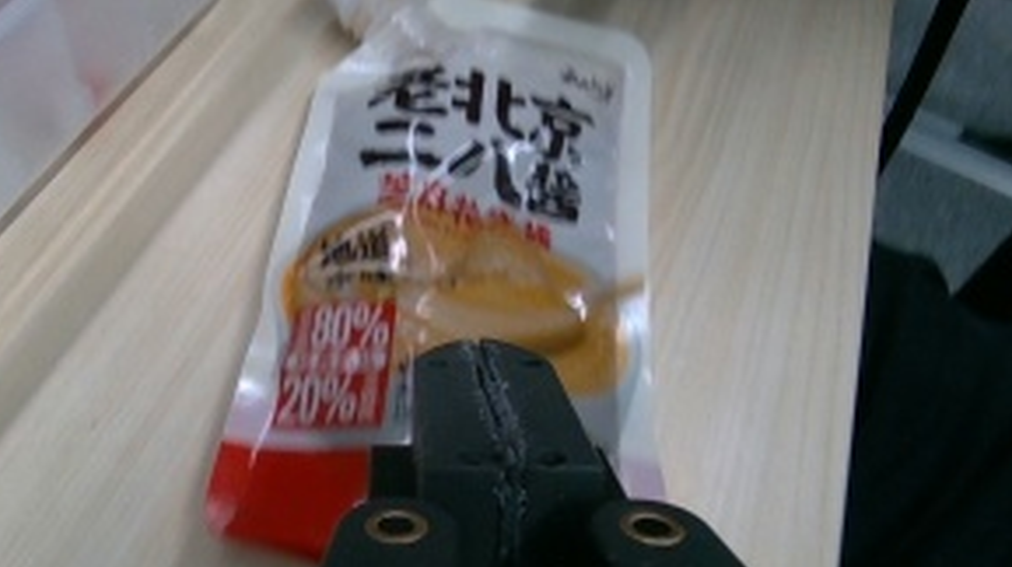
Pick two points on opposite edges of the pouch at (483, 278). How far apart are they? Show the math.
Real size ~ 9.2 cm
Edge pixels: (274, 236), (644, 311)
Size in the image = sqrt((644 - 274)**2 + (311 - 236)**2) = 378 px
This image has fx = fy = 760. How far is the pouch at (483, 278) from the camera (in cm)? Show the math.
Distance from the camera = focal length * real size / size in the image = 760 * 9.2 / 378 = 18.5 cm
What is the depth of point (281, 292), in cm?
17.3
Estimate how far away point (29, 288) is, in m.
0.170
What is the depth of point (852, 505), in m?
0.260
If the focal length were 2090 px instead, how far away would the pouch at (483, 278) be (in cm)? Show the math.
Distance from the camera = focal length * real size / size in the image = 2090 * 9.2 / 378 = 50.9 cm
